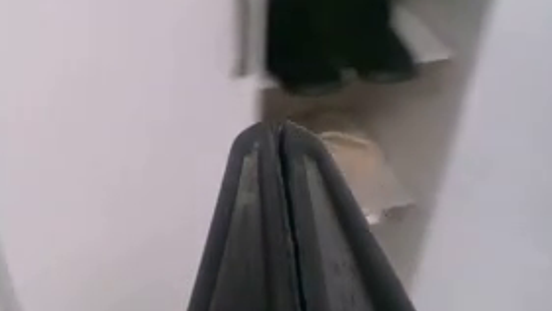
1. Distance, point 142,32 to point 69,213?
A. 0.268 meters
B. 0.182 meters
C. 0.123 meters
B
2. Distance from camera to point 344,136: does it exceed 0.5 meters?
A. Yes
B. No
A
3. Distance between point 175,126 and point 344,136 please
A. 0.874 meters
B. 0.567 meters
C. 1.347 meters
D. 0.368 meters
D
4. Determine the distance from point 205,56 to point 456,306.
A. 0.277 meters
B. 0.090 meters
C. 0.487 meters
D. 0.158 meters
C
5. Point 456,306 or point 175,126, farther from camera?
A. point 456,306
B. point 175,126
A
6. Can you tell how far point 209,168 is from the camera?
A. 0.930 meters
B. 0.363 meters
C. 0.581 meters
C
